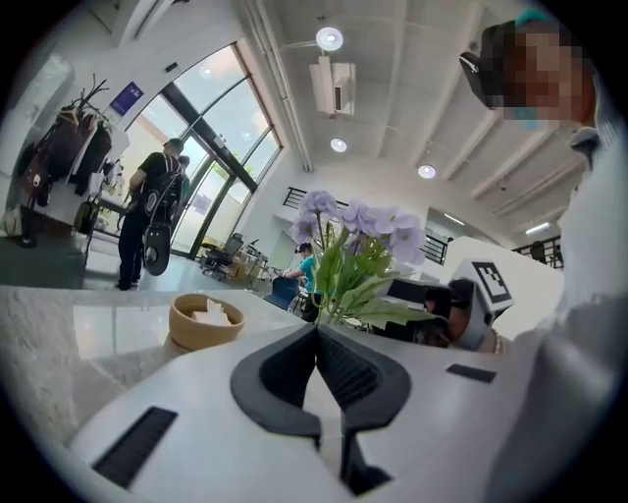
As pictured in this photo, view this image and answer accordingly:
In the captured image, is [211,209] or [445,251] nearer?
[211,209]

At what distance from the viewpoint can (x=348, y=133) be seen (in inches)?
176.11

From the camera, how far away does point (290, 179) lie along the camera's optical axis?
5.474m

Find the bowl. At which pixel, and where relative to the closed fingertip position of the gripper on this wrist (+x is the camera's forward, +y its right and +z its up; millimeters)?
[207, 319], offset (209, -283, -129)

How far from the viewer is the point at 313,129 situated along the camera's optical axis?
4.700 meters

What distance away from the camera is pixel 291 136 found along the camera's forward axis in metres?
4.316

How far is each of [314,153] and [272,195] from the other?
294.7 cm

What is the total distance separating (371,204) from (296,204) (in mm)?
2793

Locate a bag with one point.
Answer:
[162, 196]

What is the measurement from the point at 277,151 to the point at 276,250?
13.140 feet

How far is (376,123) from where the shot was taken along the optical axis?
372.8 cm

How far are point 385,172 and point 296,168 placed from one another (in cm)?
354.0

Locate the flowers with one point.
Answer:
(363, 231)

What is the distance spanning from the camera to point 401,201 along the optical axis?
492.9cm

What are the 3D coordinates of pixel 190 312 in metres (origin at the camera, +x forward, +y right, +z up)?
(0.344, -0.359, -0.185)

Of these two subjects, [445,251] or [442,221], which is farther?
[442,221]

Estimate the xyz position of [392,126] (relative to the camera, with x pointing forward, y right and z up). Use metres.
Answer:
(3.695, 2.645, 4.105)

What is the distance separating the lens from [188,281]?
216.5 cm

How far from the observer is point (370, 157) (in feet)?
17.318

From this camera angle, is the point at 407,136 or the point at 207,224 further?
the point at 407,136
